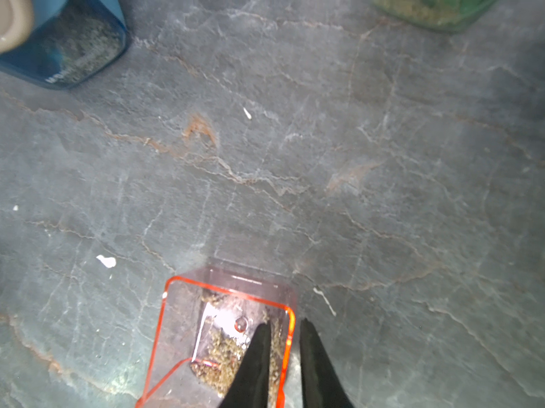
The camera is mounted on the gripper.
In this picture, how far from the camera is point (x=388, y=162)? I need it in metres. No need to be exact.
0.10 m

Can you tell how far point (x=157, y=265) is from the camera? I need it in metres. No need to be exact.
0.12 m

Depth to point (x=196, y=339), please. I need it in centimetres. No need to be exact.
12 cm

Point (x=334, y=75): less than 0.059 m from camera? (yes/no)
no

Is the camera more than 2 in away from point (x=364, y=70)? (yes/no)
yes

